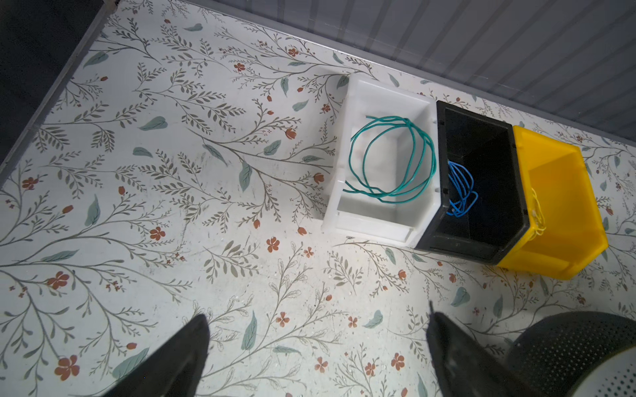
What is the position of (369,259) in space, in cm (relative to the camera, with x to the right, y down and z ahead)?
(6.8, 7.5, 29.5)

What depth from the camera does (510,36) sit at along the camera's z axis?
0.381 m

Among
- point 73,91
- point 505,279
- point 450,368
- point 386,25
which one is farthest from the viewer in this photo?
point 386,25

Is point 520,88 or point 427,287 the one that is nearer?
point 427,287

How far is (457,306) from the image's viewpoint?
11.85 inches

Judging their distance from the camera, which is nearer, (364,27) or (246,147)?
(246,147)

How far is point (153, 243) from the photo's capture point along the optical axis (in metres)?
0.247

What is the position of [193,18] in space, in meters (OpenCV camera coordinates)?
(-0.194, -0.264, 0.349)

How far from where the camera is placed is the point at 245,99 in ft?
1.068

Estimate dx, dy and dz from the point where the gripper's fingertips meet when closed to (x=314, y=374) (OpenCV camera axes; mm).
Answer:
(-3, 129, 149)

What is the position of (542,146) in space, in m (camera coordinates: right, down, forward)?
(0.325, -0.072, 0.322)

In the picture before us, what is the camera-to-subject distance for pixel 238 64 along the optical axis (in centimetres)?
34.1

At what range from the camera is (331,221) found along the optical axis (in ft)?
0.844

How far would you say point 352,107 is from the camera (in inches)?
10.37

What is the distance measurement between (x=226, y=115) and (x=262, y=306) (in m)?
0.240

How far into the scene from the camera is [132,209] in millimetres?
252

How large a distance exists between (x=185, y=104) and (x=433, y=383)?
457 mm

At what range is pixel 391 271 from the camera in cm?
29.6

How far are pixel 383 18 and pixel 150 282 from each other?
1.627 feet

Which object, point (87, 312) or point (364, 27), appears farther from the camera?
point (364, 27)

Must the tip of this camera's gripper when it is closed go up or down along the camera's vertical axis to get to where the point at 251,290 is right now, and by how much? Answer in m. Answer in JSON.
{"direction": "down", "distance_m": 0.047}

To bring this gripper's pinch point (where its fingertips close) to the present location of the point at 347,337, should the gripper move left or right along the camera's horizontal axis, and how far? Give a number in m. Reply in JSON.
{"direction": "right", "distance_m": 0.035}

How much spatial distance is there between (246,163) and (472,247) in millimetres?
310

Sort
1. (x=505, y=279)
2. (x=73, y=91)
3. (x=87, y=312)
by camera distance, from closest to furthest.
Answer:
(x=87, y=312) → (x=73, y=91) → (x=505, y=279)

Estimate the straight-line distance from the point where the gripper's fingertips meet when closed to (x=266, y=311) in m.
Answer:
0.180

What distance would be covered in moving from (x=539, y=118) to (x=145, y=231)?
708mm

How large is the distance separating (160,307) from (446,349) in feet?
0.868
